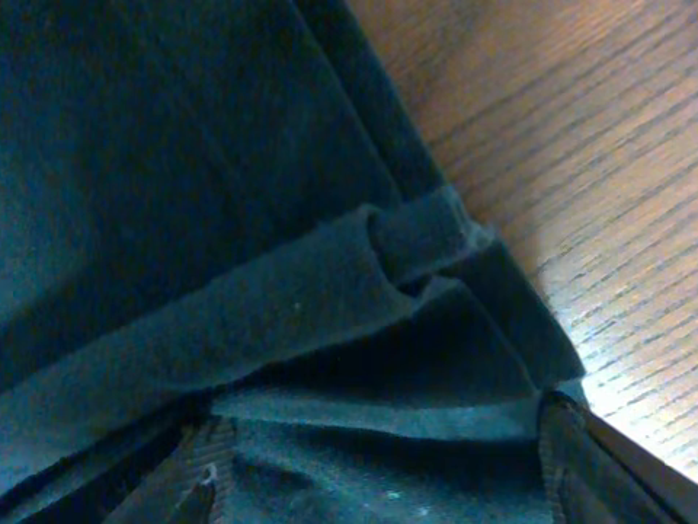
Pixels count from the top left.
what is distance of the spot at pixel (492, 203) to the camera
Use a full sentence. The distance from the camera to the spot at pixel (492, 203) is 82 millimetres.
Looking at this photo, what's the depth of the spot at pixel (400, 245)? Use a full sentence. The spot at pixel (400, 245) has a depth from the camera of 80 millimetres.
Am I right that the spot at pixel (210, 108) is closer to the camera than the spot at pixel (268, 475), or not? Return a boolean. true
So is the spot at pixel (291, 274) further from the camera than 40 millimetres, would you say? Return a boolean. true
How far back from the lens is the spot at pixel (463, 396)? Use a full sentence. The distance from the camera to the spot at pixel (463, 396) is 88 millimetres.
distance camera the spot at pixel (111, 312)
Use a full sentence. The estimated depth of the spot at pixel (111, 312) from the camera is 90 millimetres.
Quick check: how far is the spot at pixel (268, 475) from the spot at pixel (492, 203)? Use a full sentence. A string stretched from the spot at pixel (268, 475) to the spot at pixel (492, 203) would measure 73 millimetres.
